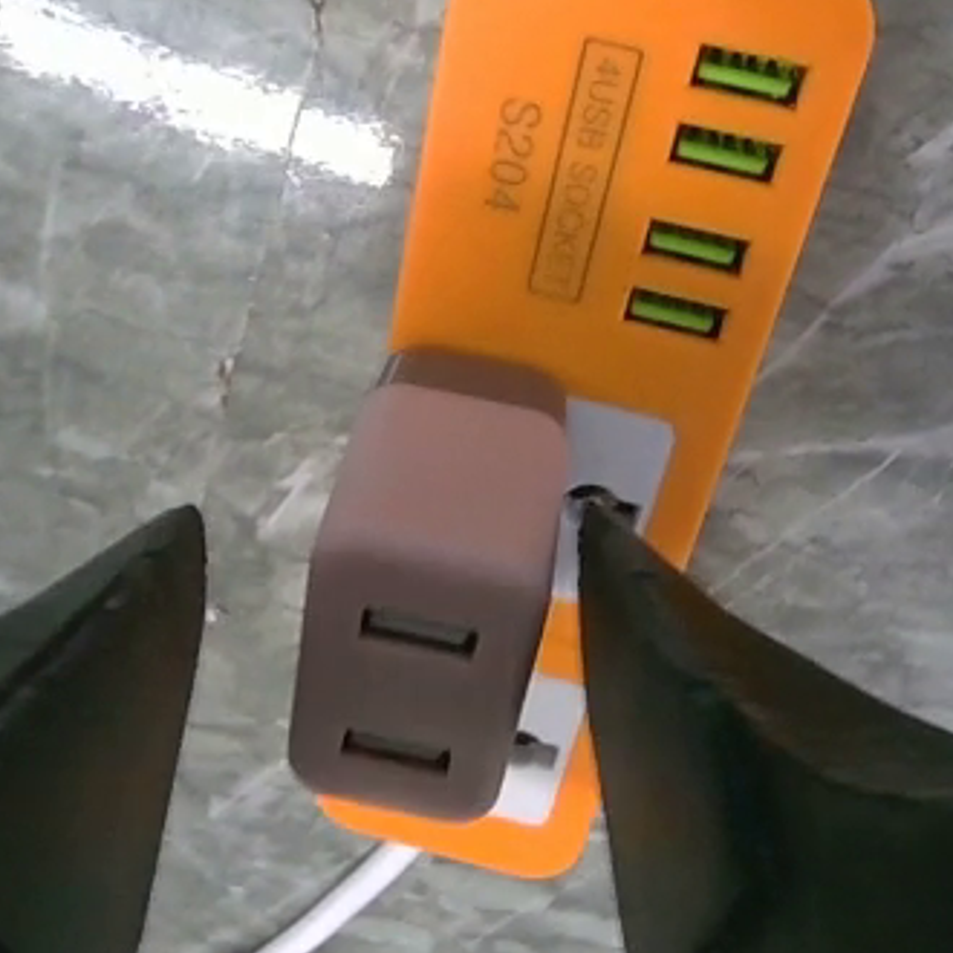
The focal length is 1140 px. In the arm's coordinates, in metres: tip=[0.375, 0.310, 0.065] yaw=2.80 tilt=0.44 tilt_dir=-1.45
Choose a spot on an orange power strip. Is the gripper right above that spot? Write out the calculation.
Orange power strip: pixel (651, 67)
Spot straight below the gripper: (385, 537)
Error right in the image ≈ 0.028 m
Error up in the image ≈ 0.058 m
Image right, in the arm's axes = (cos(yaw), sin(yaw)) = (cos(2.80), sin(2.80)) = (-0.942, 0.335)
Image up, in the arm's axes = (-sin(yaw), cos(yaw)) = (-0.335, -0.942)
Move = error right · image right + error up · image up = 0.028 · (-0.942, 0.335) + 0.058 · (-0.335, -0.942) = (-0.046, -0.045) m
Target = tip + move = (0.375, 0.310) + (-0.046, -0.045) = (0.329, 0.265) m
Distance to move = √((-0.046)² + (-0.045)²) = 0.064 m
Lined up (within 0.02 m)? 0.064 ≥ 0.02, so no
